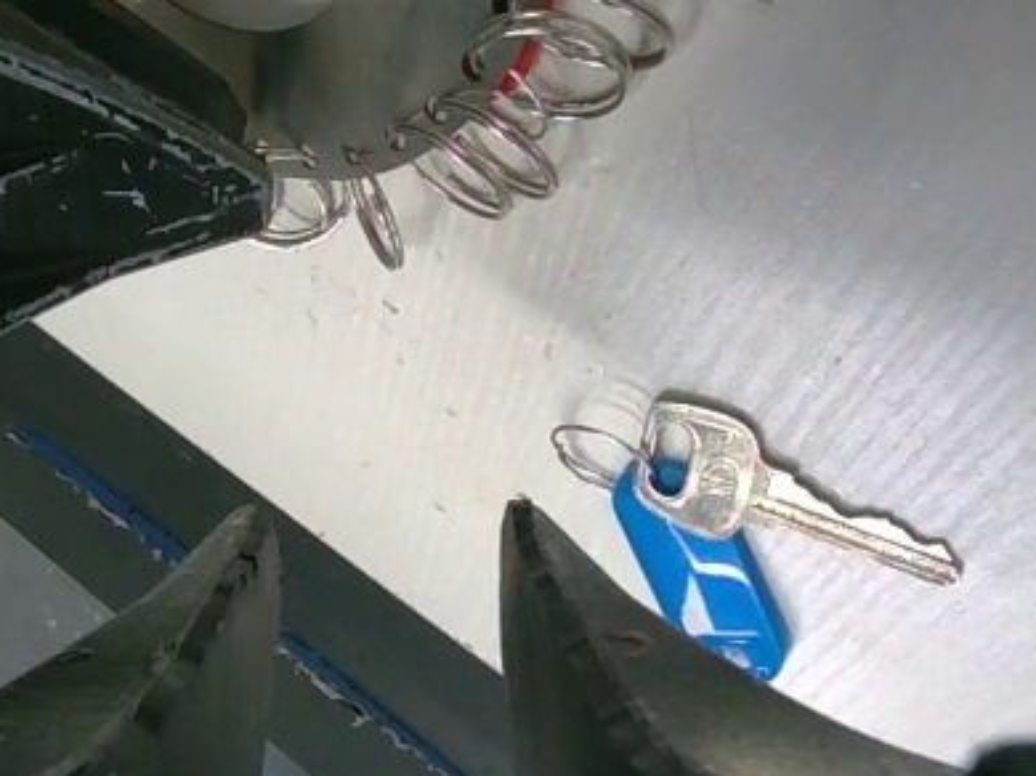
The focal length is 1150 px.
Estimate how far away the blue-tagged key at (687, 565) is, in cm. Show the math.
Physical size ≈ 3.6 cm
Endpoints: (619, 519), (788, 634)
Size in pixels = √((788 - 619)² + (634 - 519)²) = 204 px
Distance = focal length × physical size / size in pixels = 1150 × 3.6 / 204 = 20.3 cm
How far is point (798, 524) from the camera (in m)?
0.186
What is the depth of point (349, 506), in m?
0.269
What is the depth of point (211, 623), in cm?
10.0
